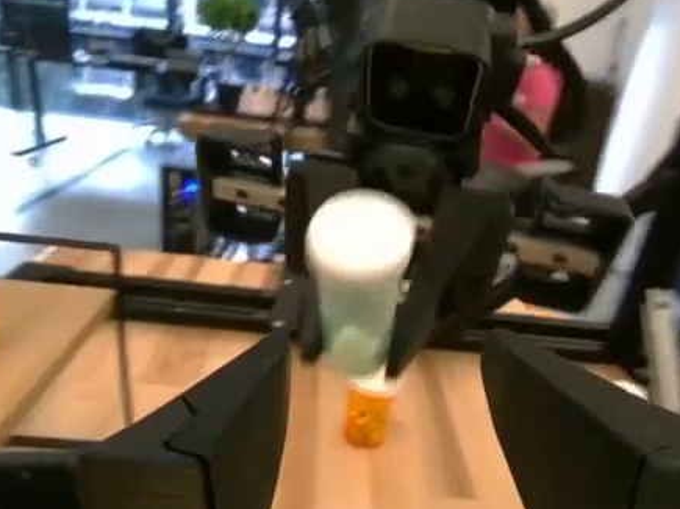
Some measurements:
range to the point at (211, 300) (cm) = 61.3
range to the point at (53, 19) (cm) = 363.7
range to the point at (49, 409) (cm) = 43.3
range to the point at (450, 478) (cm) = 41.9
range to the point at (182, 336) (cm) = 55.9
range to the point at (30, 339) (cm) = 28.4
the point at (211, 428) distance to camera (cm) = 6.4
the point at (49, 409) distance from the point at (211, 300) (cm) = 22.0
